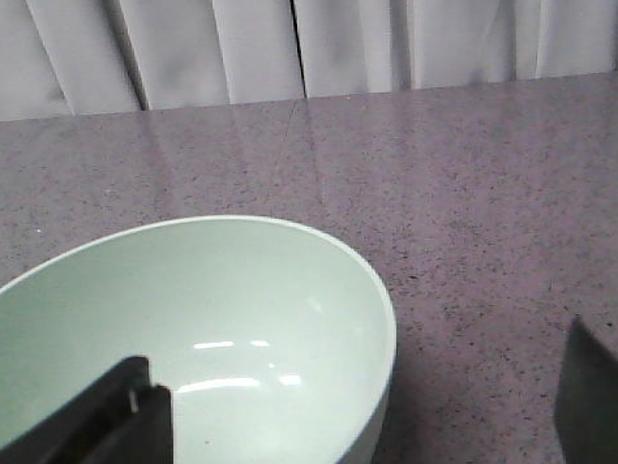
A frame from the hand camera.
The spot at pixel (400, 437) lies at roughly 32.9 centimeters from the camera.
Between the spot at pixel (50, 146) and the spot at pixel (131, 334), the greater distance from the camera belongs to the spot at pixel (50, 146).
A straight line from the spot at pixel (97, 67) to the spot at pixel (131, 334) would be 49.0 centimeters long.
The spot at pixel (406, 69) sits 73.3 centimeters from the camera.
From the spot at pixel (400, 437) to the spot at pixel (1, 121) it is 67.4 centimeters.
